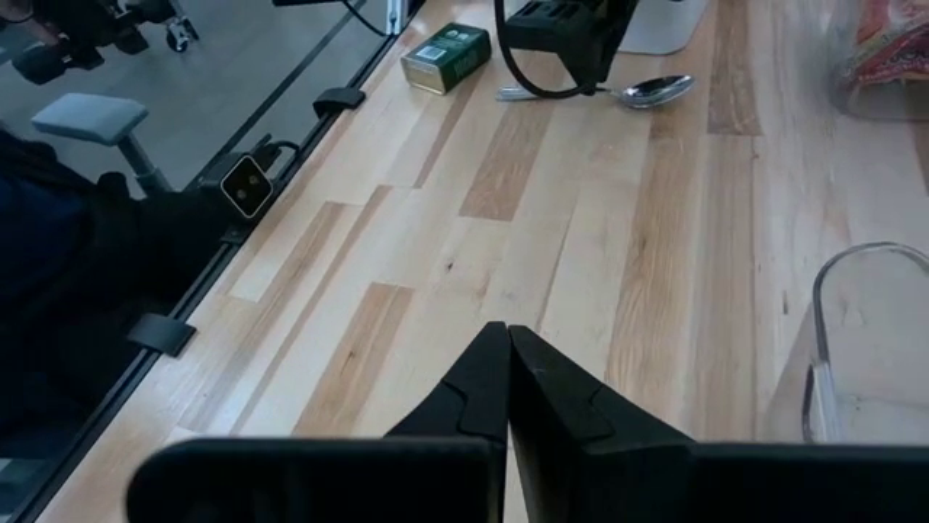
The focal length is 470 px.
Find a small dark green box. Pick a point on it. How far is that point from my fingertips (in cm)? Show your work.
Where the fingertips would meet: at (510, 345), depth ≈ 10.9 cm
Small dark green box: at (453, 53), depth ≈ 48.1 cm
Ahead = object depth - fingertip depth = 48.1 - 10.9 = 37.2 cm
Right of the fingertips ≈ -2.2 cm
Down from the fingertips ≈ -23.5 cm
Distance = √(ahead² + right² + down²) = √(37.2² + (-2.2)² + (-23.5)²) = 44.1 cm
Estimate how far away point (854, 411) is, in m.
0.236
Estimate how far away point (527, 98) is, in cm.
45.8
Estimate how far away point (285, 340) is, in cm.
34.1
